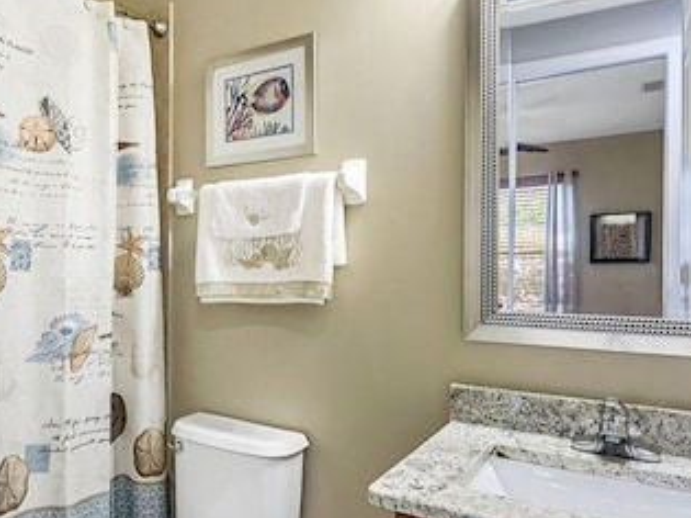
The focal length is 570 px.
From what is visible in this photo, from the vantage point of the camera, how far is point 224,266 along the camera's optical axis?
1.68 metres

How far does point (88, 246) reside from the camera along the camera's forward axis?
155 cm

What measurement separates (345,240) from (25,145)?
2.96ft

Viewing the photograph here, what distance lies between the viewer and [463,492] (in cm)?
103

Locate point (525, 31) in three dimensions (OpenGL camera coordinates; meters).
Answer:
(0.40, 0.53, -1.44)

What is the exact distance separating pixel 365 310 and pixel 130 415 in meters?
0.82

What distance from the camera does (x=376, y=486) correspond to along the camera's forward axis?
3.38ft

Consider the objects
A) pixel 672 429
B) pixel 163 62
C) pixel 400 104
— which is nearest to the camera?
pixel 672 429

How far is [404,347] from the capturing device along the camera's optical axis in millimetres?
1534

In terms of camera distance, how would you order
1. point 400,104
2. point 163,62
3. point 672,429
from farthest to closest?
point 163,62 > point 400,104 > point 672,429

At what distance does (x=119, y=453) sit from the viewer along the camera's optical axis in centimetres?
170

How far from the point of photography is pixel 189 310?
1.80m

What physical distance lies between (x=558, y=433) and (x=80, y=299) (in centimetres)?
126

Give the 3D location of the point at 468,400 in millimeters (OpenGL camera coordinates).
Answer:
(274, -340, -1434)

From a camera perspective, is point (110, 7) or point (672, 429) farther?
point (110, 7)

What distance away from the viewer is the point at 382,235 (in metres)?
1.56

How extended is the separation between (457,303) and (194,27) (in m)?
1.19

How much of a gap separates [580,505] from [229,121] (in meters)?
1.33

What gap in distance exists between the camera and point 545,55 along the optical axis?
1.43 meters

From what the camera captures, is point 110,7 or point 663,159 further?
point 110,7

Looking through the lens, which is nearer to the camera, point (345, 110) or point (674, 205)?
point (674, 205)

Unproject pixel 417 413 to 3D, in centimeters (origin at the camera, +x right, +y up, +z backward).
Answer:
(17, -40, -151)

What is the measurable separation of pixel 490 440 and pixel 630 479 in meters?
0.25
